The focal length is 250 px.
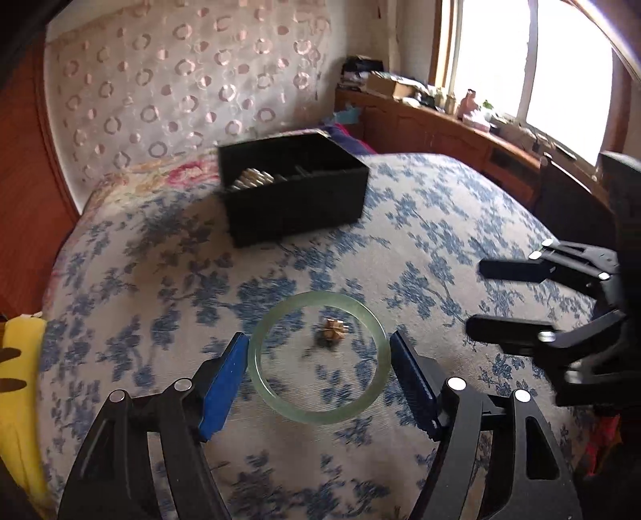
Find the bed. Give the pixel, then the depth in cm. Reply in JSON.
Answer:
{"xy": [160, 280], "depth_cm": 17.8}

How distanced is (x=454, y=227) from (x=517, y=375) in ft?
0.570

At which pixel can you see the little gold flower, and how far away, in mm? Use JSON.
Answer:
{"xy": [333, 330], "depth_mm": 150}

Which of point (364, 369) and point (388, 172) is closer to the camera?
point (364, 369)

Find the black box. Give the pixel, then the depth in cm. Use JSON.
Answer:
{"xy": [297, 208], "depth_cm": 19.9}

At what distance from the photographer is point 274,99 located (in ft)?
5.399

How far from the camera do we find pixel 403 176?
1.065ft

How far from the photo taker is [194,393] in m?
0.065

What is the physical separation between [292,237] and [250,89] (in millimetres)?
1992

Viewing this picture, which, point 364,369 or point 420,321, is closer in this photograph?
point 364,369

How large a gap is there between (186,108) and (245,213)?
1.950 m

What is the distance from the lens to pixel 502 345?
9.9 centimetres

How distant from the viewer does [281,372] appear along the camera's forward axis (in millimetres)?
137

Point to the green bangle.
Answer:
(321,418)

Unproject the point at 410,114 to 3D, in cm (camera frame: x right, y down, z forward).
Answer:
(58.9, -103.4, 129.0)

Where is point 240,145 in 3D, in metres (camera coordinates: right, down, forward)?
(-0.092, -0.146, 0.247)

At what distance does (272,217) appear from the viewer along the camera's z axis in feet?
0.644

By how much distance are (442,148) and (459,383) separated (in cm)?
154.1

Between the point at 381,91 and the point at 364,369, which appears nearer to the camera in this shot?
the point at 364,369

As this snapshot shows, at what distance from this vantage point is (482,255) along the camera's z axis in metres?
0.218

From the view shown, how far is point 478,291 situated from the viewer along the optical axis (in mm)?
184
